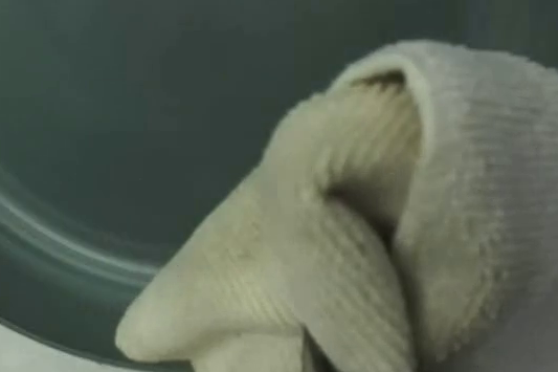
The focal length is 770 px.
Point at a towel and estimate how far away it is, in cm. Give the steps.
Position in the image: (498, 201)
Edges: (264, 153), (491, 324)
Apparent size = √((491 - 264)² + (324 - 153)²) = 284 px
Physical size ≈ 5.5 cm
Depth = focal length · physical size / apparent size = 770 · 5.5 / 284 = 14.9 cm
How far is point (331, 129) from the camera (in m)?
0.144
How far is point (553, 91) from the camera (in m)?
0.146
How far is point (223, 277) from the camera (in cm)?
17.1
